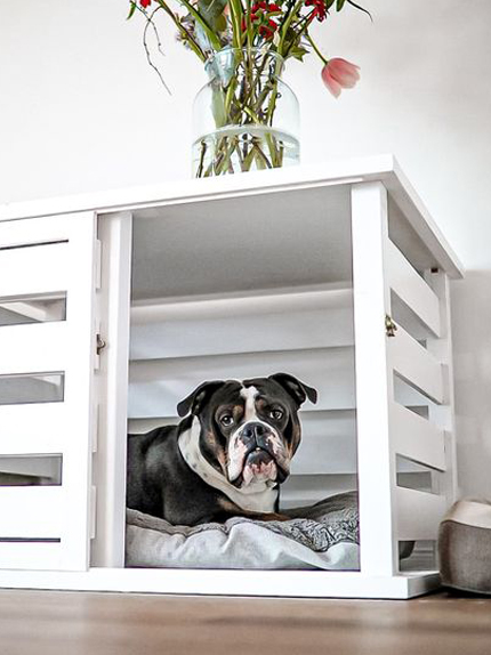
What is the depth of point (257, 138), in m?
1.651
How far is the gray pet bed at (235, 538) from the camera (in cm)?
139.6
